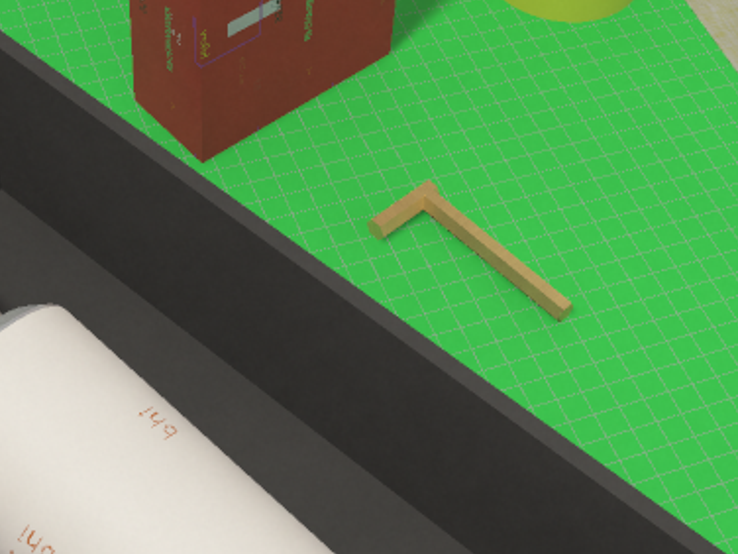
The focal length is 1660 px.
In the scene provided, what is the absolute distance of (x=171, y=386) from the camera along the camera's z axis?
0.510 metres

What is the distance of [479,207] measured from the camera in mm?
568

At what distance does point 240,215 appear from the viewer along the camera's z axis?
18.13 inches

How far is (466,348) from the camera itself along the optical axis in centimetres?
53.0

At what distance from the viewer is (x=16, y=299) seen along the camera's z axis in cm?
52.6

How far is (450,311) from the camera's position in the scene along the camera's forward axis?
21.23 inches

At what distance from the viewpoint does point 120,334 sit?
1.708 ft
